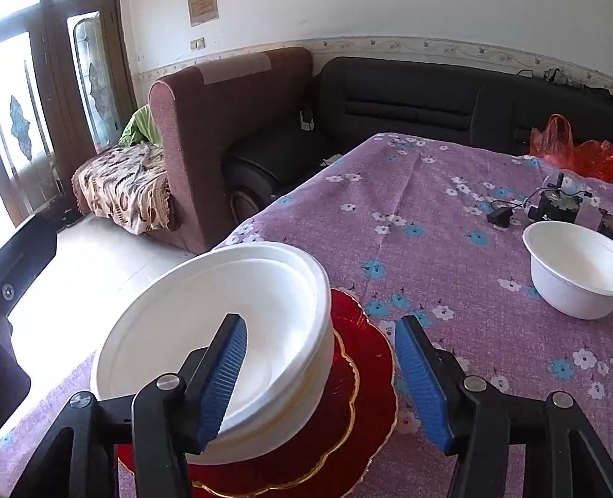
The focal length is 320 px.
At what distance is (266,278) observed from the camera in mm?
205

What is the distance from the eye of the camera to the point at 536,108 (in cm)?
99.8

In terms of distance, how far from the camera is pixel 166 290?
211mm

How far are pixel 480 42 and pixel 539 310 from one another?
155.0cm

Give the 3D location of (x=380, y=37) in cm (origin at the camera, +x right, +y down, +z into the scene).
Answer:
(39.1, -114.8, 140.4)

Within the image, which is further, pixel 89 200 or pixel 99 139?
pixel 99 139

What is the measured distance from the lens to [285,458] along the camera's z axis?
0.16 meters

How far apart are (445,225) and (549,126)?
0.86 metres

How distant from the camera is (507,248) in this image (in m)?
0.33

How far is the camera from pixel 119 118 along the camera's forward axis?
2594 mm

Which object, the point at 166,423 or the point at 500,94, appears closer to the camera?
the point at 166,423

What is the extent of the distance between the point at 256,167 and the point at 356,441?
4.018 ft

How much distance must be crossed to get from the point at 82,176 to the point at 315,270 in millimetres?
2500

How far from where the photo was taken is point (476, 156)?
53.3 centimetres

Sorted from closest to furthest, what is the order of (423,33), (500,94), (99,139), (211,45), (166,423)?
(166,423) < (500,94) < (423,33) < (211,45) < (99,139)

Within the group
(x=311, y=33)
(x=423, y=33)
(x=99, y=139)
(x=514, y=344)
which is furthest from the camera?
(x=99, y=139)

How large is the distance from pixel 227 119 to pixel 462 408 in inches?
55.75

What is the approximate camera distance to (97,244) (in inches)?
72.83

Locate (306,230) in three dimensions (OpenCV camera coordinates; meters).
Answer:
(0.000, -0.023, 0.383)

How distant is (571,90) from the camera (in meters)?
0.92

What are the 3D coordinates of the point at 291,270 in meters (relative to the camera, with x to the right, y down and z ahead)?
(-0.009, 0.013, 0.192)

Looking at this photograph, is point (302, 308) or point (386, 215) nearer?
point (302, 308)

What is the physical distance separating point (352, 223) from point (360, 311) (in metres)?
0.19
